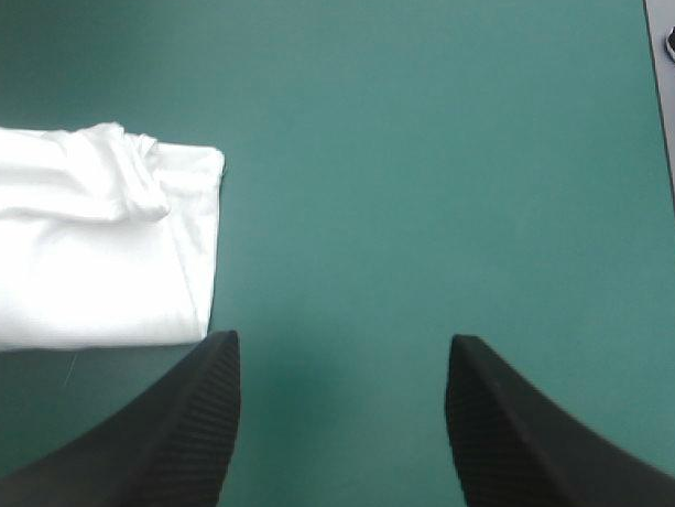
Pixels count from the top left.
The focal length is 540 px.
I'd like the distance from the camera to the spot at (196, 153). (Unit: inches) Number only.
12.9

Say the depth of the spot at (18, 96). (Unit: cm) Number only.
32.9

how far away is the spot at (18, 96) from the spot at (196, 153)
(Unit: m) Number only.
0.114

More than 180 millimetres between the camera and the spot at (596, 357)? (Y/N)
Y

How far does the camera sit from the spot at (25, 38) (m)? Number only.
0.336

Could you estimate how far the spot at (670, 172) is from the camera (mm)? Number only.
363

